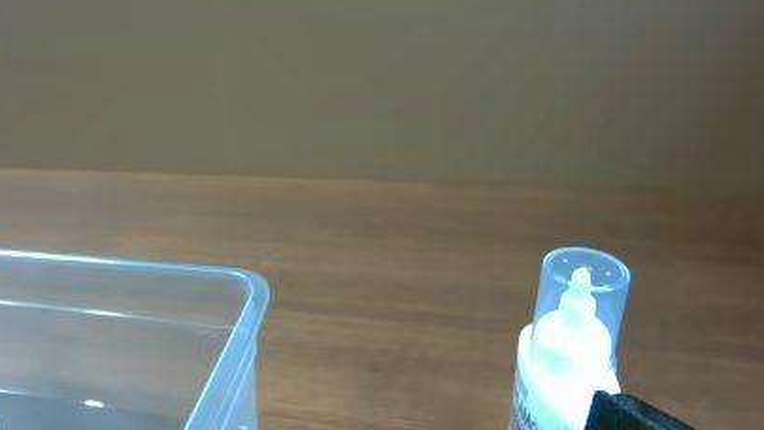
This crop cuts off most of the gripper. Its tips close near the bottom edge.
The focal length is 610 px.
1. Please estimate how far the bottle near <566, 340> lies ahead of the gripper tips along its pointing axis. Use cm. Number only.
11.1
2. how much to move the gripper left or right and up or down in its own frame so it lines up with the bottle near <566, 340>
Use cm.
9.5 right, then 7.1 down
